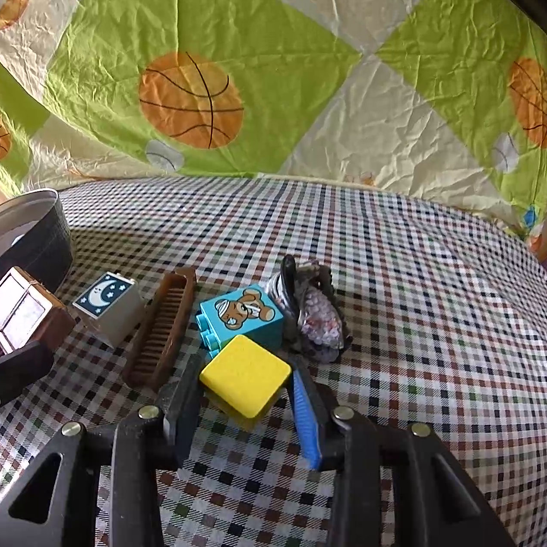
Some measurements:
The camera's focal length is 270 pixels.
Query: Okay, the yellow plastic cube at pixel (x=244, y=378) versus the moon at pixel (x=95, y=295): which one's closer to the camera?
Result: the yellow plastic cube
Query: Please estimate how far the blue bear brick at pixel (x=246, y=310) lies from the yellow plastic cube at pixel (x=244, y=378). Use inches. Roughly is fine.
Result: 2 in
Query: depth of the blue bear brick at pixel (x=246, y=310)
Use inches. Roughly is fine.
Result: 6 in
